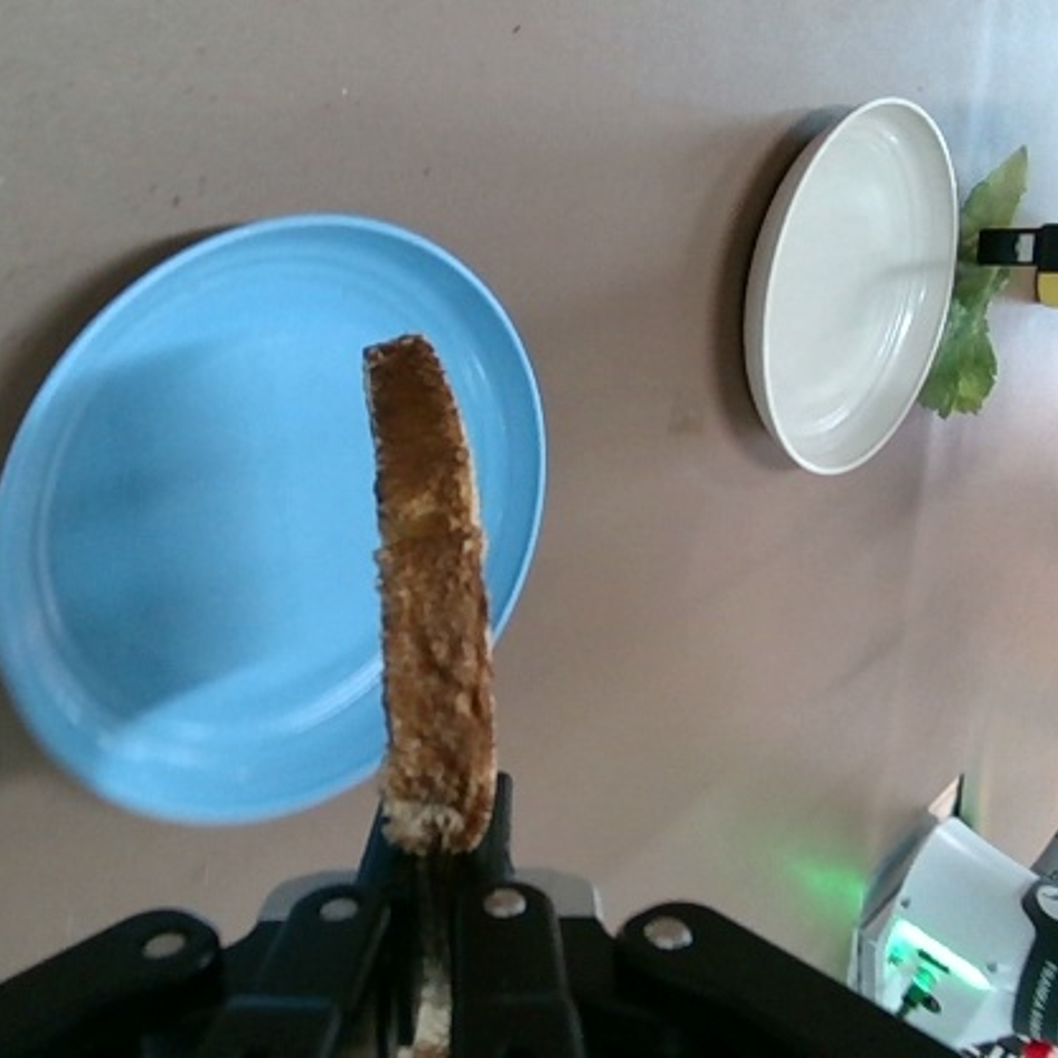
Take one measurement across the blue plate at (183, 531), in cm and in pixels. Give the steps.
Real size ~ 19.8 cm
Edge pixels: (48, 752), (473, 278)
Apparent size = sqrt((473 - 48)**2 + (752 - 278)**2) = 637 px
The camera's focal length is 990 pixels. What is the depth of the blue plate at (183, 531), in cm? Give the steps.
Distance = focal length * real size / apparent size = 990 * 19.8 / 637 = 30.8 cm
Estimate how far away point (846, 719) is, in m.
0.718
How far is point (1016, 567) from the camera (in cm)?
90.7
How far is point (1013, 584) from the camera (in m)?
0.914
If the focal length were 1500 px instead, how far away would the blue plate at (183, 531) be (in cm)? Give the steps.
Distance = focal length * real size / apparent size = 1500 * 19.8 / 637 = 46.6 cm
